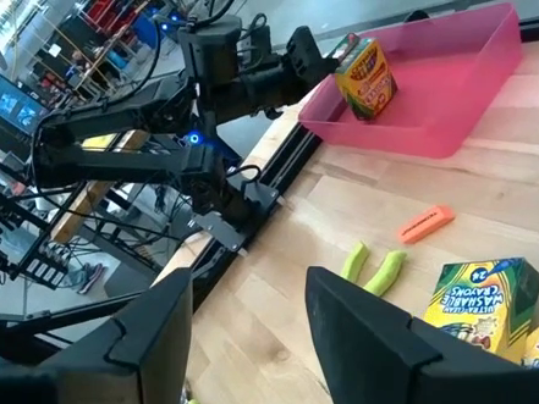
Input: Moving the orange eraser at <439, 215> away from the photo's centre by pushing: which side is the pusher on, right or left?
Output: Left
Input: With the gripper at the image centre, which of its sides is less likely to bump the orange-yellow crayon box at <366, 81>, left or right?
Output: Left
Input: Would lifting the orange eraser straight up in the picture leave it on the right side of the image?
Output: Yes
